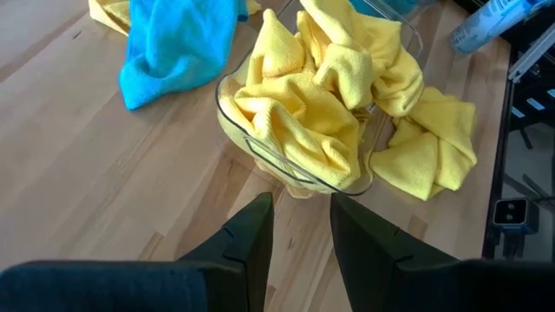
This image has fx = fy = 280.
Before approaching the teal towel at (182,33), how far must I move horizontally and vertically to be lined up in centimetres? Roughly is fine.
Left by 13 cm; up by 8 cm
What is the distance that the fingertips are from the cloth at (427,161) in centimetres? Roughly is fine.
35 cm
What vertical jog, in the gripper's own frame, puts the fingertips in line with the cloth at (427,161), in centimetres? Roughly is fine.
Down by 8 cm
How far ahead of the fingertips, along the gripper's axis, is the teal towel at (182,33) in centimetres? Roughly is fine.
26 cm
